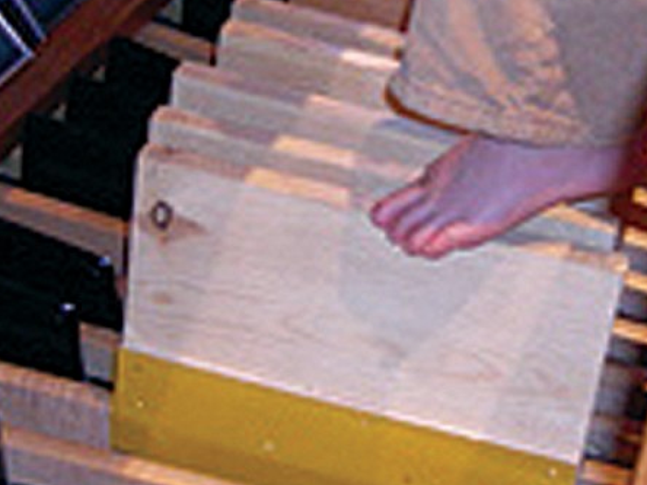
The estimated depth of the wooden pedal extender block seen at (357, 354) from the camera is 1.56 m.
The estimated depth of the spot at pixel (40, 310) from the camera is 1.62 m.
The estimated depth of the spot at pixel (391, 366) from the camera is 1.56 m.
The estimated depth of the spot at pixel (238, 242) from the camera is 1.55 m.
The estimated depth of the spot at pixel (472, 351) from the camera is 1.55 m.
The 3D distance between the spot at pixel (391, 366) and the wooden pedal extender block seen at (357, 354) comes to 0.02 m.
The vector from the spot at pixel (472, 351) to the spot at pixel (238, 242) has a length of 0.14 m.
